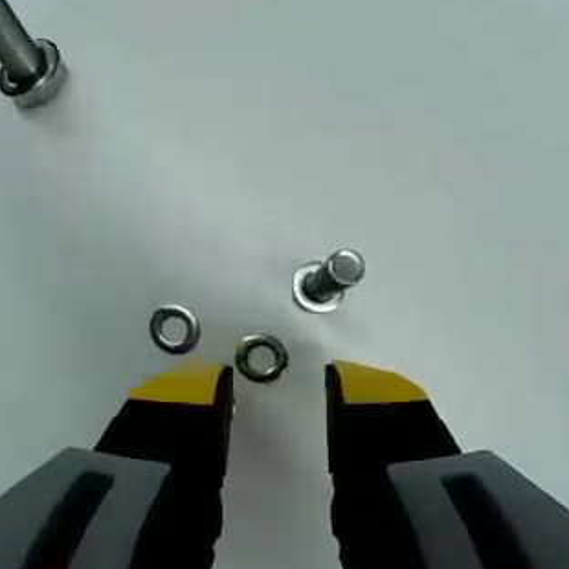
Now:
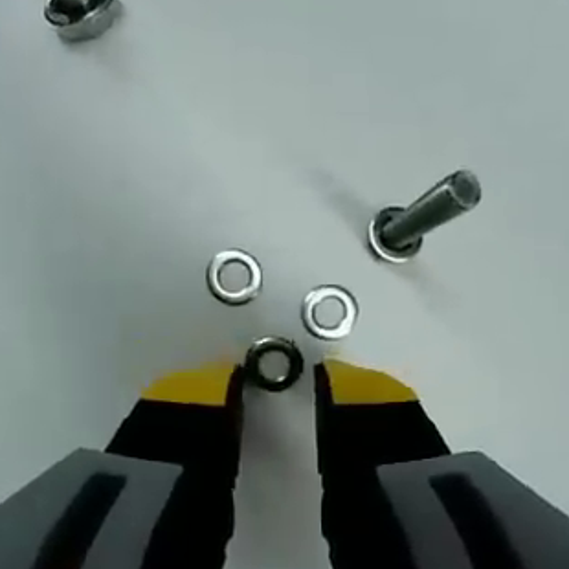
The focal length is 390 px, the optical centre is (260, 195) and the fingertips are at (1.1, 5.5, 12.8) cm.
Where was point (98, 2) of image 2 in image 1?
[45, 70]
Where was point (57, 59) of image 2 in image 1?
[13, 124]
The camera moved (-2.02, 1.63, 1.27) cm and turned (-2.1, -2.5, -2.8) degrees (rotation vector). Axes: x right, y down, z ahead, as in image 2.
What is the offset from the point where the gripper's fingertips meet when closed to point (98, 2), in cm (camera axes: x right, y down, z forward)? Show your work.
In image 1: (45, 70)
Lens distortion: too large to triangulate
Depth ≈ 14.8 cm
Right of the camera ≈ -7.3 cm
Down from the camera ≈ -8.6 cm
Offset = (right, down, depth) − fingertips = (-7.3, -8.6, 14.8) − (1.1, 5.5, 12.8) = (-8.4, -14.1, 2.0) cm
Is that point where the fingertips would close? no
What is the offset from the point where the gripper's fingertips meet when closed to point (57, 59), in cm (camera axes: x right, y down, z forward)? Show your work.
In image 1: (13, 124)
Lens distortion: too large to triangulate
Depth ≈ 16.1 cm
Right of the camera ≈ -9.8 cm
Down from the camera ≈ -6.5 cm
Offset = (right, down, depth) − fingertips = (-9.8, -6.5, 16.1) − (1.1, 5.5, 12.8) = (-10.9, -12.0, 3.3) cm
Is that point where the fingertips would close? no
